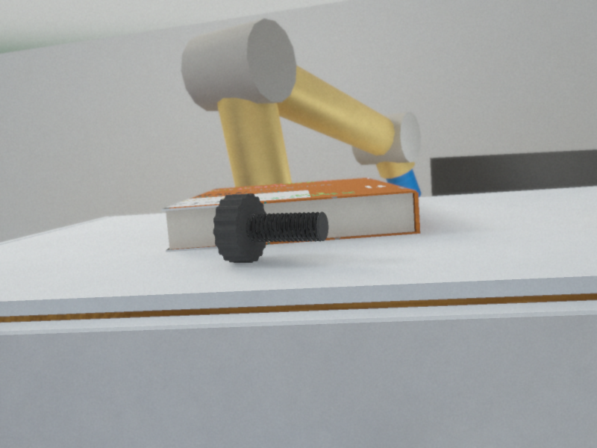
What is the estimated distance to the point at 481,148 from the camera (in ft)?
12.26

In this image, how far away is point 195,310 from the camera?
509mm

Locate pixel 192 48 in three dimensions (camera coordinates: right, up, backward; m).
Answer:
(-0.132, 0.219, -0.691)

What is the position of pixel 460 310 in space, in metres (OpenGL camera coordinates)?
(0.049, -0.026, -0.167)

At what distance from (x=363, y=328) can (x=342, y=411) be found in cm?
2.7

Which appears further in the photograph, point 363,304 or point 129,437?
point 363,304

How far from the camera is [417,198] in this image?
273 mm

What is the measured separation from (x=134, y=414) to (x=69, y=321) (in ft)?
0.13

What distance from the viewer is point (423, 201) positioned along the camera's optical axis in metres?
0.44

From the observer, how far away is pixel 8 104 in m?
4.75

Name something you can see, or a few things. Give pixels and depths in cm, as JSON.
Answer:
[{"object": "book", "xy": [338, 203], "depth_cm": 27.5}]

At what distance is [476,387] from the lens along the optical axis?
0.16 meters

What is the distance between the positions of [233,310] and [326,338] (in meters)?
0.35

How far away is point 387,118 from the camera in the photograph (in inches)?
41.98

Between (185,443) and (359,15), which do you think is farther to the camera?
(359,15)

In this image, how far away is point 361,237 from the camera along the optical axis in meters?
0.28

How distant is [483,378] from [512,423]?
0.02 metres

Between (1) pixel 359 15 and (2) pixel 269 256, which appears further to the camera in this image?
(1) pixel 359 15
